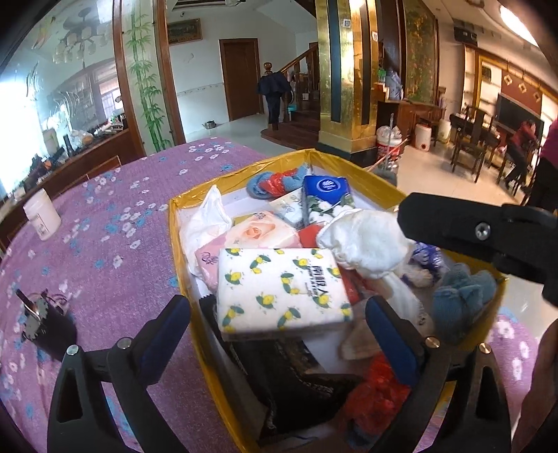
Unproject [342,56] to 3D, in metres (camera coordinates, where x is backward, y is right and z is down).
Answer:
(-1.341, 0.573, -1.580)

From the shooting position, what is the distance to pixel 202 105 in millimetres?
3722

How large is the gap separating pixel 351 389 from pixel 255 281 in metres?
0.084

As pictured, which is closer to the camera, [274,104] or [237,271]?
[237,271]

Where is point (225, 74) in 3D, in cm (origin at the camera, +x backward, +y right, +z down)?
(-360.7, -114.0, -348.0)

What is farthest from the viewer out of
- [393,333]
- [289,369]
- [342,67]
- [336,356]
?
[342,67]

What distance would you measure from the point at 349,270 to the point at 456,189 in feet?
8.533

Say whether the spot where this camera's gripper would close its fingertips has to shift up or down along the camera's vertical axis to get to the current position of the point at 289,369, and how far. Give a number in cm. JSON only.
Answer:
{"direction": "down", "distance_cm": 3.9}

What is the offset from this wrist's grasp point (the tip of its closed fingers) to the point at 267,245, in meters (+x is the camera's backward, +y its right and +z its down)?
(-0.019, -0.007, -0.027)

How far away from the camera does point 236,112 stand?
429.3cm

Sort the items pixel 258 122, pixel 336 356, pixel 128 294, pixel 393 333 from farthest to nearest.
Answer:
pixel 258 122 > pixel 128 294 > pixel 336 356 > pixel 393 333

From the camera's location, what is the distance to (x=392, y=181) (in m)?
1.746

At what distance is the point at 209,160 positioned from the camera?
46.4 centimetres

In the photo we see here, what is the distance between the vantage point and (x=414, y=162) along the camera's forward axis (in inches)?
88.44

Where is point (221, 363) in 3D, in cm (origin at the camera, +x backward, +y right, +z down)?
(-13.6, -4.2, 9.7)

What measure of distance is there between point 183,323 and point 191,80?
4803 millimetres

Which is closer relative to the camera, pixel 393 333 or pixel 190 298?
pixel 393 333

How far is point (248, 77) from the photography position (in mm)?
3921

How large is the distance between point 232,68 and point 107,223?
495.3 centimetres

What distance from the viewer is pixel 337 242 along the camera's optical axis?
0.474ft

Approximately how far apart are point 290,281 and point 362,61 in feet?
7.008

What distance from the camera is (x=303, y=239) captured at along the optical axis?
6.48 inches

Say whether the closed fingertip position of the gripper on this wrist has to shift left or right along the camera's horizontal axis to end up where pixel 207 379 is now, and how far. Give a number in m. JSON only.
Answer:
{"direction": "left", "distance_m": 0.040}

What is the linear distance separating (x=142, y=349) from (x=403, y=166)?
8.964 feet

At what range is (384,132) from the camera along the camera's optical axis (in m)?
1.868

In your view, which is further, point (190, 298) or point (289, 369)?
point (190, 298)

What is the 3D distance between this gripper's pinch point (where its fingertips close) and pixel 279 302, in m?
0.022
